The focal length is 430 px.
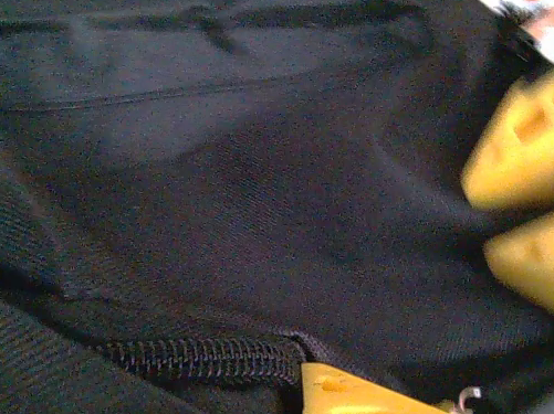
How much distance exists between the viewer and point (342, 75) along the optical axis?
206mm

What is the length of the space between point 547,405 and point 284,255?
93 millimetres

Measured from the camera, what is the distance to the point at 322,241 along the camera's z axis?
16.4cm

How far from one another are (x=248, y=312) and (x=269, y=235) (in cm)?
3.3

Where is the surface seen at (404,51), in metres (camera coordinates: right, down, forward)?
(0.061, -0.075, 0.209)

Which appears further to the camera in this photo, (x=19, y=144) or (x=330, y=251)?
(x=19, y=144)

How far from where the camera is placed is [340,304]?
149 millimetres

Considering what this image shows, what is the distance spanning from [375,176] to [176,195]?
0.08 meters

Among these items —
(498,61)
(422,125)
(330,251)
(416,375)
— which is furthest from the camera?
(498,61)

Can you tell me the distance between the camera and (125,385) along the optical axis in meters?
0.07

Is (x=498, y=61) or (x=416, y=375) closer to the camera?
(x=416, y=375)

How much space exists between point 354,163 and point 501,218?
5.8cm

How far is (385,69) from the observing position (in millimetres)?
205

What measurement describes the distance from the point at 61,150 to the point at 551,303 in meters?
0.20

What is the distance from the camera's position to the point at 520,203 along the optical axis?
0.498ft

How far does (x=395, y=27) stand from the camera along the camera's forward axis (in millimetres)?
217

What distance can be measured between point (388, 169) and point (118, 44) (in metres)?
0.14

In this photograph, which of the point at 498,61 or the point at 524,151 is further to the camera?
the point at 498,61

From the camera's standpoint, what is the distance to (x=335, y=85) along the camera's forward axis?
0.667 feet

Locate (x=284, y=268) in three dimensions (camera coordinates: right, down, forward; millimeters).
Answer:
(3, 23, 158)

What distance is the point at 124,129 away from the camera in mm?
198

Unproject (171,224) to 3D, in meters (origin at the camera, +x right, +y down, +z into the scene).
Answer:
(-0.041, 0.007, 0.170)

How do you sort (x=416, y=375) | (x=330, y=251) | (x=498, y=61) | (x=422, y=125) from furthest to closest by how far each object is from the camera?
(x=498, y=61)
(x=422, y=125)
(x=330, y=251)
(x=416, y=375)
